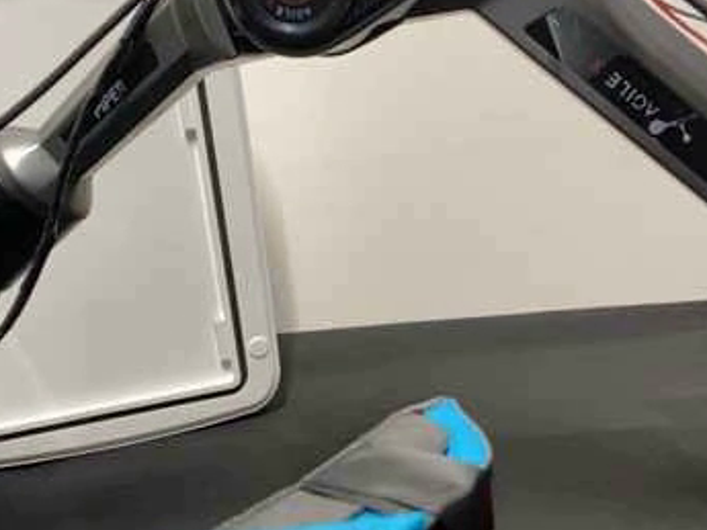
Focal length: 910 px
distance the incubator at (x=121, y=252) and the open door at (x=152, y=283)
32 mm

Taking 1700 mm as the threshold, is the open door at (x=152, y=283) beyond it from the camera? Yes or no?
no

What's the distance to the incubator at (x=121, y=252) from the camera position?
656 mm

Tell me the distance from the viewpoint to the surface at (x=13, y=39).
608 mm

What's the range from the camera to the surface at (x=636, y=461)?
543 mm

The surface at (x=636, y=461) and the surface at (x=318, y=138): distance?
416 mm

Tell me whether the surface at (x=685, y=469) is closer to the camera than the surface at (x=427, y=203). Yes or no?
yes

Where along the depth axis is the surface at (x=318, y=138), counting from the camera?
828 mm

